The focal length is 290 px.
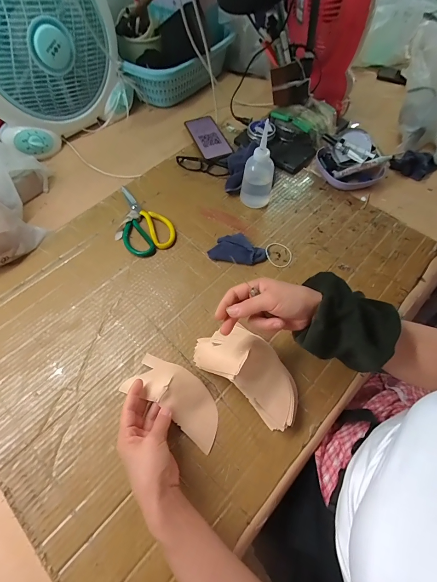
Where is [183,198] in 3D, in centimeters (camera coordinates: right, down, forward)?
(-7.9, -20.8, 64.0)

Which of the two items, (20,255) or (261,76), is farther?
(261,76)

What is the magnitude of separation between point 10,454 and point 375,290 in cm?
64.3

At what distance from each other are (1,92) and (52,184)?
0.601 feet

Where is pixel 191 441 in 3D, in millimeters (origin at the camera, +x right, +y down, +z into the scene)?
(-39, 216, 409)

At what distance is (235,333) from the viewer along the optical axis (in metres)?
0.449

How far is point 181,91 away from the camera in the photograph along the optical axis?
0.768m

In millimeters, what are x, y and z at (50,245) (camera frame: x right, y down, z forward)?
(-336, -91, 569)

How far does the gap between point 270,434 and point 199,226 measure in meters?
0.405

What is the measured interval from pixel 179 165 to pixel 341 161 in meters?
0.369

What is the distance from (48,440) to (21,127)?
64.8 cm

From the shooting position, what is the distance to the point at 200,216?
612 millimetres

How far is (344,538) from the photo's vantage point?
297mm

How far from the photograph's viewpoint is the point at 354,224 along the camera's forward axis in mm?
608

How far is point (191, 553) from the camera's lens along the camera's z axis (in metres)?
0.296

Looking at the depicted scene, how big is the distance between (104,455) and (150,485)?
0.377ft

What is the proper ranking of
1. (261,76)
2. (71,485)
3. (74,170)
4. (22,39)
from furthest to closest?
(261,76)
(74,170)
(22,39)
(71,485)

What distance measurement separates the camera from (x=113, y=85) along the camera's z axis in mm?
711

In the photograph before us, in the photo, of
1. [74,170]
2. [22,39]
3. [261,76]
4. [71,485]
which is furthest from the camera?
[261,76]

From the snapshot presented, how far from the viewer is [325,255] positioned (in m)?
0.570

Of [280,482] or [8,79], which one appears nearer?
[280,482]

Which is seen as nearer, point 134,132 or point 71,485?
point 71,485

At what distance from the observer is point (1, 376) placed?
0.450 m
